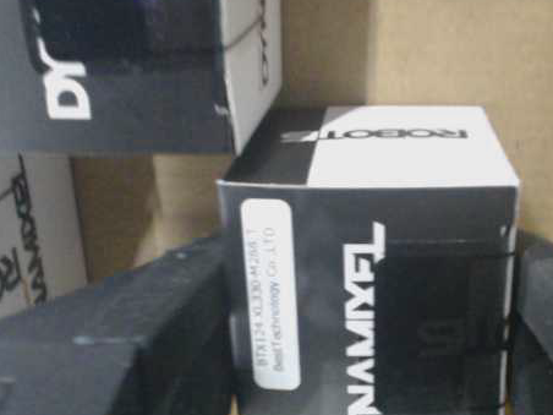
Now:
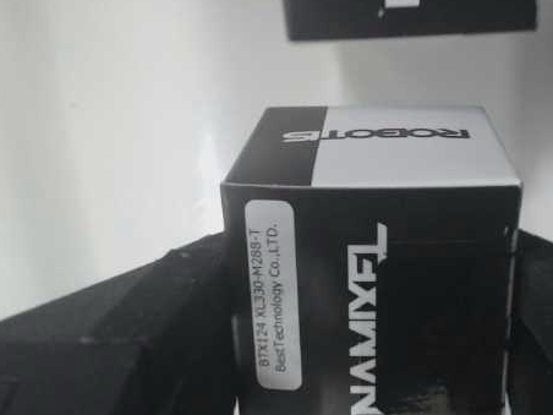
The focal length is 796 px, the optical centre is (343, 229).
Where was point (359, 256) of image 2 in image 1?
moved
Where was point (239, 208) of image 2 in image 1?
moved
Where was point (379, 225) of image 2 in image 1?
moved
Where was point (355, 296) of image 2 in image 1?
moved
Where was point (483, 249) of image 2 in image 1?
moved
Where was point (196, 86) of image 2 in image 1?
out of view
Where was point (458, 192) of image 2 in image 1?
moved
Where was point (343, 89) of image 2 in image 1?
out of view
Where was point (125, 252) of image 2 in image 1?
out of view
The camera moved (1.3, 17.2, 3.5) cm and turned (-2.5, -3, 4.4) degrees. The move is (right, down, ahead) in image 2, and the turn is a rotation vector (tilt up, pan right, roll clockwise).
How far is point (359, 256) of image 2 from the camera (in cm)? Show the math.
Match in image 1: it moved, so can't triangulate
Depth ~ 12.8 cm
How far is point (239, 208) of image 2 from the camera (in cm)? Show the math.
Match in image 1: it moved, so can't triangulate
Depth ~ 12.8 cm
